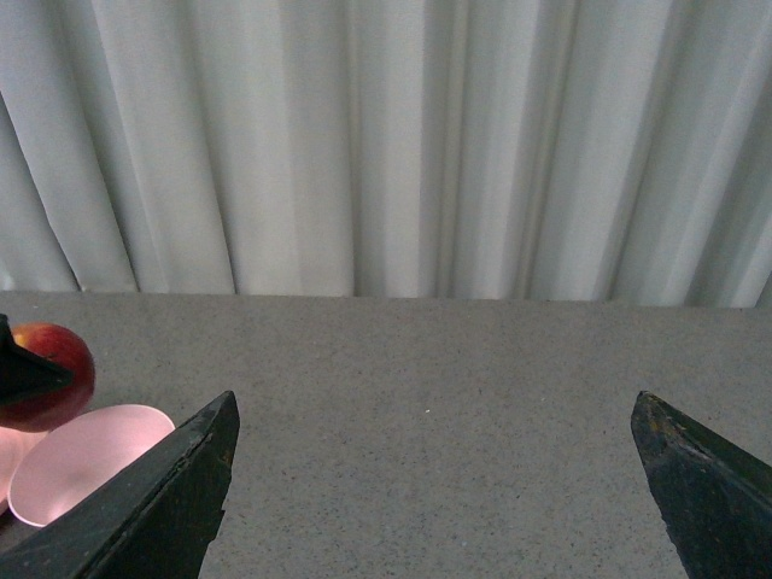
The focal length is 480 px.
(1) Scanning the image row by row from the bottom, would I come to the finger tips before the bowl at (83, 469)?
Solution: no
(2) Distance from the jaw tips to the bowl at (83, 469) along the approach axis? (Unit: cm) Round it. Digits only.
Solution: 21
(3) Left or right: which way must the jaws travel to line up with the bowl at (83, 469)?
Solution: left
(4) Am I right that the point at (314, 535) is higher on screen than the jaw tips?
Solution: no
